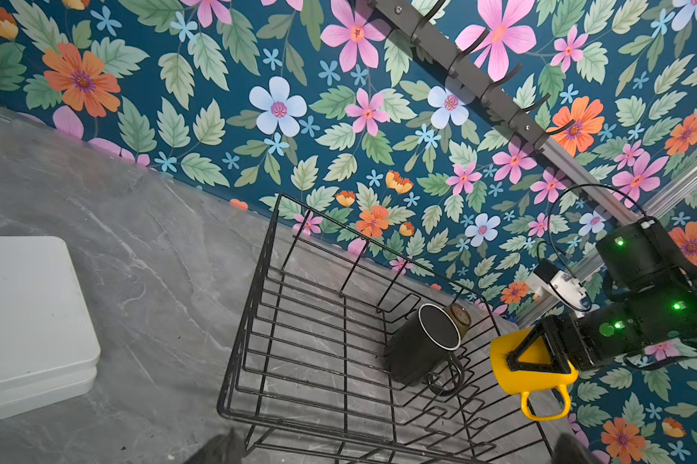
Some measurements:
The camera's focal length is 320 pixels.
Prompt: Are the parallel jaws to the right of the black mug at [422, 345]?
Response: no

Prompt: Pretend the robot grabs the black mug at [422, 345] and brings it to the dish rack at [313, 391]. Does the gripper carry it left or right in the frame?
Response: left

